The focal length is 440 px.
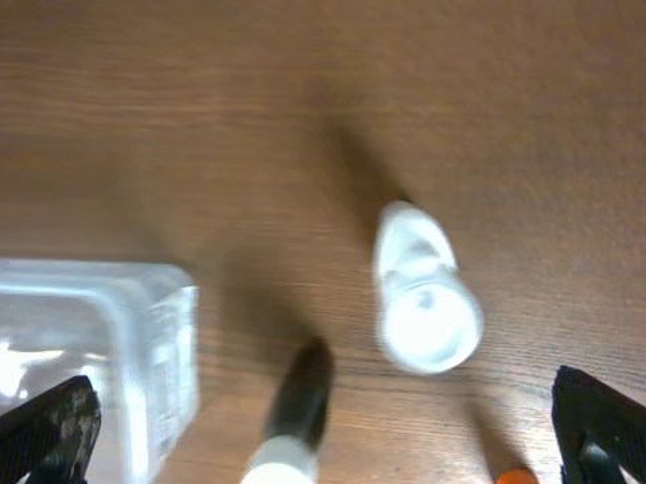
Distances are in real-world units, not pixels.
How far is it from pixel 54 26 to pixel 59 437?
1.008 feet

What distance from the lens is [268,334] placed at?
294 mm

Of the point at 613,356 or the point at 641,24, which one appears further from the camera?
the point at 613,356

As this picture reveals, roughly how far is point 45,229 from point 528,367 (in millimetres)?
340

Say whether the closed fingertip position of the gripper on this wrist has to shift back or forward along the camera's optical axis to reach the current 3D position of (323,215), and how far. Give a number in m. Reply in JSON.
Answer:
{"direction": "forward", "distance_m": 0.184}

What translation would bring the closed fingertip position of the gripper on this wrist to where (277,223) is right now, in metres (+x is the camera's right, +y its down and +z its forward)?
(-0.026, -0.046, 0.188)

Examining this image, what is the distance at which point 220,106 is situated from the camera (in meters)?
0.277

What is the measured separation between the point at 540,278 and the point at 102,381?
0.308m

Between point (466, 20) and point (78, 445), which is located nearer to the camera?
point (78, 445)

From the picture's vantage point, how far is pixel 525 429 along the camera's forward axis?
28.3 cm

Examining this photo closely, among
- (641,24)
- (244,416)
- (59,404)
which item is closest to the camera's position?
(59,404)

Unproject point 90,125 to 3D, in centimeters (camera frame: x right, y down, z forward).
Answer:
(-15.8, -7.9, 28.9)

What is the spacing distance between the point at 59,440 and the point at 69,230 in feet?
0.879

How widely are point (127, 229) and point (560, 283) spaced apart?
11.11 inches

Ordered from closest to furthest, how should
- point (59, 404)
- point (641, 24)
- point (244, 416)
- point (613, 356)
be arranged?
point (59, 404) < point (641, 24) < point (613, 356) < point (244, 416)

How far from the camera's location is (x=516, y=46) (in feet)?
0.834

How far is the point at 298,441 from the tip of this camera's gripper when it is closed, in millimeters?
124

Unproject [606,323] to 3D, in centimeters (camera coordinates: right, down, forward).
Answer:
(17.1, 4.9, 26.9)

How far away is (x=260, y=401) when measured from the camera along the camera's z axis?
30.2cm

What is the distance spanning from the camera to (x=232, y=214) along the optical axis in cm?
28.6

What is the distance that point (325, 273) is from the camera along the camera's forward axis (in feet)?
0.932

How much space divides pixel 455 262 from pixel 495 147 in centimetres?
7.3

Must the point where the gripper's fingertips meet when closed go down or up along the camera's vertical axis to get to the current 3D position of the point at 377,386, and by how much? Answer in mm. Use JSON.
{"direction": "down", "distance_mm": 61}

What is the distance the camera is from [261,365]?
0.298 m

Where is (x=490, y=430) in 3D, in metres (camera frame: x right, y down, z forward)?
(0.108, 0.123, 0.286)

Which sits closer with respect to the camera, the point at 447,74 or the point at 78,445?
the point at 78,445

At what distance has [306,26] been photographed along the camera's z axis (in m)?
0.265
